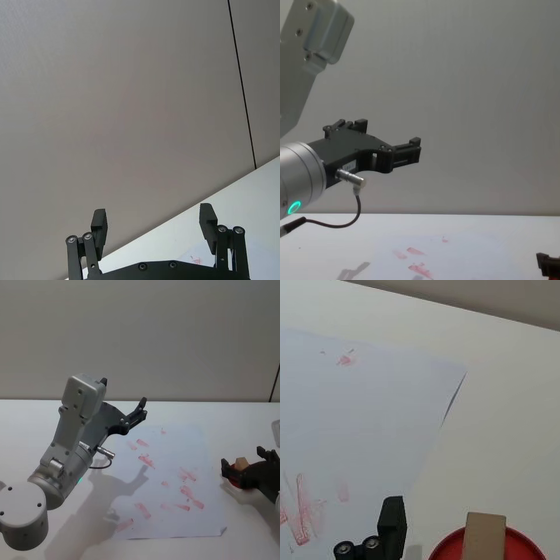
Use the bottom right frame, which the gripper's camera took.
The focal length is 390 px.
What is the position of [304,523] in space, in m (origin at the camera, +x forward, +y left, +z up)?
(0.228, 0.062, -0.057)

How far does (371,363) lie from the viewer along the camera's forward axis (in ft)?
1.04

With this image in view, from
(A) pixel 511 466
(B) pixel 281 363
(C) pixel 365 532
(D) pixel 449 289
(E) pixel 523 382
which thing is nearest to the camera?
(C) pixel 365 532

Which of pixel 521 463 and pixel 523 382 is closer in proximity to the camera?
pixel 521 463

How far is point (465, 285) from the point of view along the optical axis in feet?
1.16

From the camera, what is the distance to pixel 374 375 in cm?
30.6

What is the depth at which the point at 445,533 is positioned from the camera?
220mm

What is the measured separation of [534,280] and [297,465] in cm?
23.5

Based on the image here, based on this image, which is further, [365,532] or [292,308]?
[292,308]

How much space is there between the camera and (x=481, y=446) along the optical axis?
0.842ft

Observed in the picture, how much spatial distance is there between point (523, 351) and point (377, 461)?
153mm

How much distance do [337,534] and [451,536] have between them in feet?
0.21

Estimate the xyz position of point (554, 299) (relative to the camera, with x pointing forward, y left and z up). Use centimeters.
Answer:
(32.3, -11.6, 10.5)

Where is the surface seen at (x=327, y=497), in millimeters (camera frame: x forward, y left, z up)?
(238, 53, -45)

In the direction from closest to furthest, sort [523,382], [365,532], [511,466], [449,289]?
[365,532], [511,466], [523,382], [449,289]

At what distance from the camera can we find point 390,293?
1.276 ft

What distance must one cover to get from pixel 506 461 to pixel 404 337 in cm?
15.0

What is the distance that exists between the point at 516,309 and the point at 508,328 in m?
0.02

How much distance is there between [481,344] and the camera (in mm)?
327

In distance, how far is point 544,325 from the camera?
1.130ft

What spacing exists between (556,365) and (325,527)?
20.6 cm

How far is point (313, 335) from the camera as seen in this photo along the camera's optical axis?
34.2cm

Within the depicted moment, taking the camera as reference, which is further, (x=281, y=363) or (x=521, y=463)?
(x=281, y=363)
